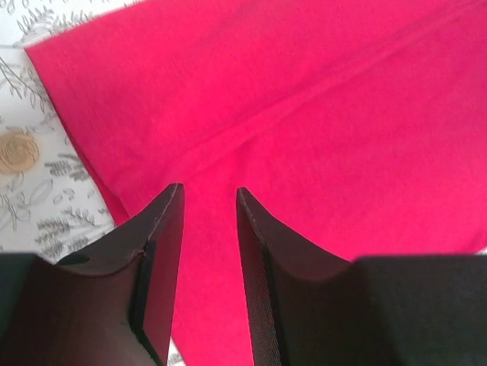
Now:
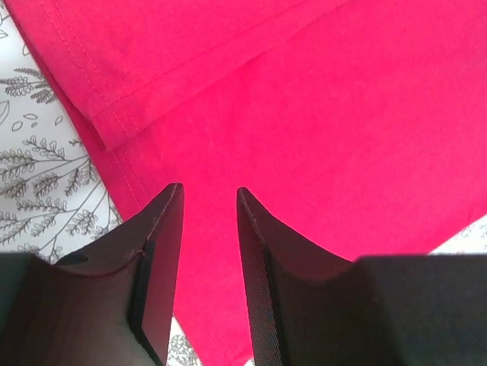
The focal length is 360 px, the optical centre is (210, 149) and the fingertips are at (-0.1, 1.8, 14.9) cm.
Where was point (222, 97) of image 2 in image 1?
[222, 172]
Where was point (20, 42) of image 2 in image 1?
[63, 134]
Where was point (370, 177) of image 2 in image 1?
[352, 235]
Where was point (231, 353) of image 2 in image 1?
out of view
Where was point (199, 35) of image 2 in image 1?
[203, 125]
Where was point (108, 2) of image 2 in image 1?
[132, 103]
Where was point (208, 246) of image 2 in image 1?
[212, 297]
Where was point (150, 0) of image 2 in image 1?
[165, 101]
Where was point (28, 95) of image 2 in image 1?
[68, 175]
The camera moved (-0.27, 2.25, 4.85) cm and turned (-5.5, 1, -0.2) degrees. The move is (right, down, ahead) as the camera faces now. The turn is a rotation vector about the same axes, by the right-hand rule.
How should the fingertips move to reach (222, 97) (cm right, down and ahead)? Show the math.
Same point in image 1: (222, 172)
Lens distortion: small
With the camera's turn undone = (222, 172) rotated by (5.5, -1, 0.2) degrees = (216, 137)
Parallax in y = 137 - 97 = 40 px
Pixels from centre = 137 - 149 = -12 px
Depth = (focal length * move down - pixels from centre * move ahead) / parallax = (360 * 2.25 - (-12) * 4.85) / 40 = (810 - (-58.2)) / 40 = 868.2 / 40 = 21.7 cm
Right of the camera = (x - centre x) * depth / focal length = (222 - 210) * 21.7 / 360 = 0.7 cm
Down from the camera = (y - centre y) * depth / focal length = (97 - 149) * 21.7 / 360 = -3.1 cm
Offset = (right, down, depth) - fingertips = (0.7, -3.1, 21.7) - (-0.1, 1.8, 14.9) = (0.8, -4.9, 6.8) cm
Between the fingers? no
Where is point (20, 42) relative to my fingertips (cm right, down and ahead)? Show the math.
Same point in image 1: (63, 134)
Lens distortion: small
With the camera's turn undone = (63, 134) rotated by (5.5, -1, 0.2) degrees = (54, 98)
Parallax in y = 98 - 42 = 56 px
Pixels from centre = 98 - 149 = -51 px
Depth = (focal length * move down - pixels from centre * move ahead) / parallax = (360 * 2.25 - (-51) * 4.85) / 56 = (810 - (-247.35)) / 56 = 1057.35 / 56 = 18.9 cm
Right of the camera = (x - centre x) * depth / focal length = (20 - 210) * 18.9 / 360 = -10.0 cm
Down from the camera = (y - centre y) * depth / focal length = (42 - 149) * 18.9 / 360 = -5.6 cm
Offset = (right, down, depth) - fingertips = (-10.0, -5.6, 18.9) - (-0.1, 1.8, 14.9) = (-9.9, -7.4, 4.0) cm
Between the fingers? no
